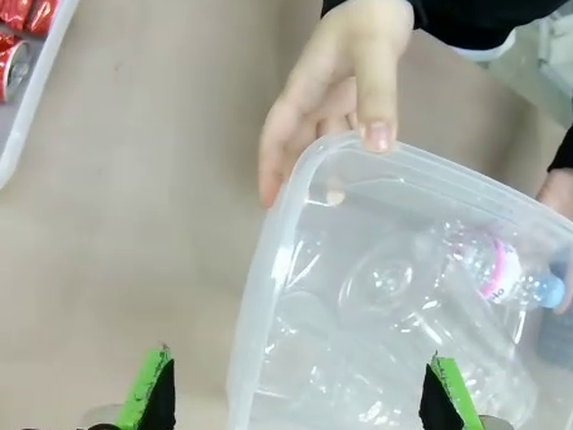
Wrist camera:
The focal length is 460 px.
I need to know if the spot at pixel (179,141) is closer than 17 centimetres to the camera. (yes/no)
no
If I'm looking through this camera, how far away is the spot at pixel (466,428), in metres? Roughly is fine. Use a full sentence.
From where the picture was taken, the spot at pixel (466,428) is about 0.10 metres away.
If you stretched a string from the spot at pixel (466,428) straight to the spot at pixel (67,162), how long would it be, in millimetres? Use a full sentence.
The actual distance between the spot at pixel (466,428) and the spot at pixel (67,162) is close to 371 millimetres.
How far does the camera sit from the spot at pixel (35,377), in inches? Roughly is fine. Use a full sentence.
From where the picture was taken, the spot at pixel (35,377) is about 13 inches away.
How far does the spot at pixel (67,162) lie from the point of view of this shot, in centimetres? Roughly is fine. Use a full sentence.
The depth of the spot at pixel (67,162) is 37 centimetres.
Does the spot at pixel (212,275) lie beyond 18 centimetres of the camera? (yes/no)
yes
